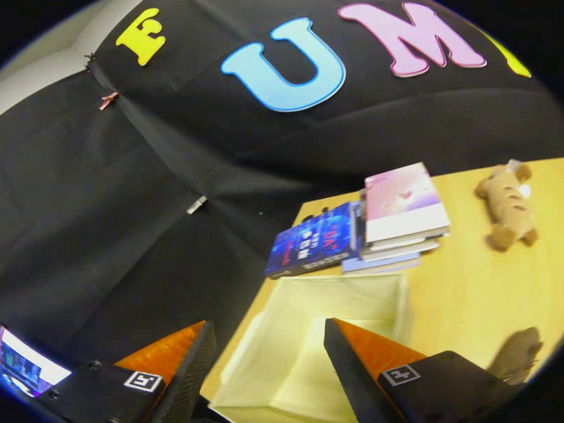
If I'm looking through this camera, how far away is the pale yellow storage box at (290, 383)? Answer: Approximately 29.4cm.
When you look at this photo, can you tell me which of the two, the surface at (269, 335) or the surface at (295, 91), is positioned farther away from the camera that took it? Answer: The surface at (295, 91).
For this image, determine the depth of the dark blue book at (316, 241). Answer: Approximately 55.4cm.
how far away is the surface at (362, 307) from the camera in this shot Answer: Approximately 32.3cm.
Is the separation between the surface at (99, 254) and the camera under 38cm? (Y/N) Answer: N.
